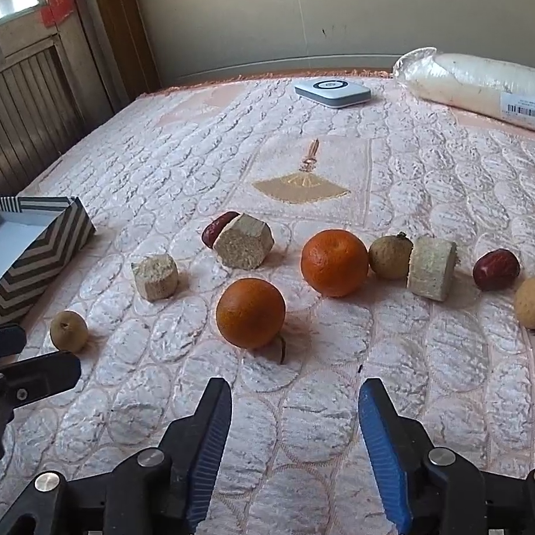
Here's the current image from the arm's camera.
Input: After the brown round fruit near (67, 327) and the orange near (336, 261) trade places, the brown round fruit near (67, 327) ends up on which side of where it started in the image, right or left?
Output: right
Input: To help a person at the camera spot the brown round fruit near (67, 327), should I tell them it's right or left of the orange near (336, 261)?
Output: left
